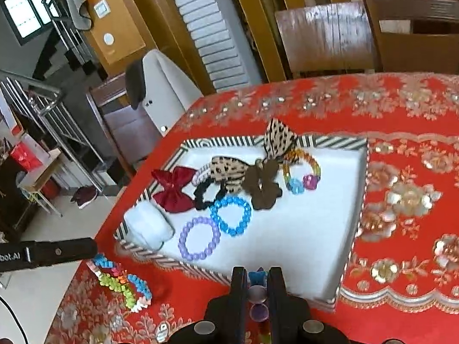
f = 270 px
Trimming the picture from its right side, which would disappear sooner: the red bow or the brown scrunchie near (x=259, y=183)? Format: JSON
Answer:
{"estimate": "the brown scrunchie"}
After a left-right flip of the image, is the red bow to the right or left of the brown scrunchie near (x=259, y=183)? Format: JSON
Answer:
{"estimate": "right"}
Which side edge, left or right, could the tray near (x=307, y=235) reach only after the longer sideways trip? Format: JSON
Answer:
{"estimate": "left"}
